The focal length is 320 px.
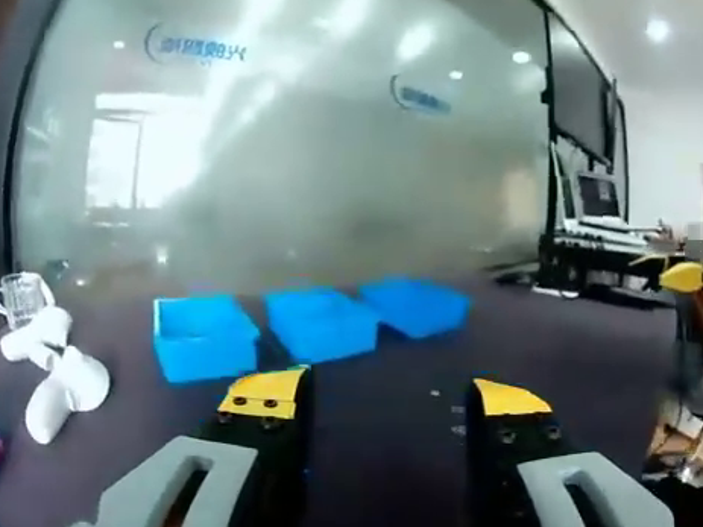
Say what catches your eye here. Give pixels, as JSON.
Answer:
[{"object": "small clear cup", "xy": [22, 293]}, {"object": "frosted glass wall", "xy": [308, 113]}]

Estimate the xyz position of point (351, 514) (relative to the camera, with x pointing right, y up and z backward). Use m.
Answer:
(-0.007, -0.166, -0.166)

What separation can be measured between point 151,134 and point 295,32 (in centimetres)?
40.6

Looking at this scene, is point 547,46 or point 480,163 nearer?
point 547,46

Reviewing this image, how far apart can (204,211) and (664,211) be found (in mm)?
3889

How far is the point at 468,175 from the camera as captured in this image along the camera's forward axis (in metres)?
0.994

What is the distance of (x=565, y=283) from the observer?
68.6cm

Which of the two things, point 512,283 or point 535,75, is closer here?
point 512,283

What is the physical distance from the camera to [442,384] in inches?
13.25

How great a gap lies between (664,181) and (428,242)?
3275mm

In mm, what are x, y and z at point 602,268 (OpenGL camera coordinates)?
(621, -24, -629)

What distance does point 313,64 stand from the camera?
2.164 ft

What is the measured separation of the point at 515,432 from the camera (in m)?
0.071

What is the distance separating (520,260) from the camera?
4.106 feet

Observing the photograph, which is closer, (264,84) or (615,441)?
(615,441)

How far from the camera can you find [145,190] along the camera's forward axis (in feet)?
1.756

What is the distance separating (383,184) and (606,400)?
71.0 centimetres

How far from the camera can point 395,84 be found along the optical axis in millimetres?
786
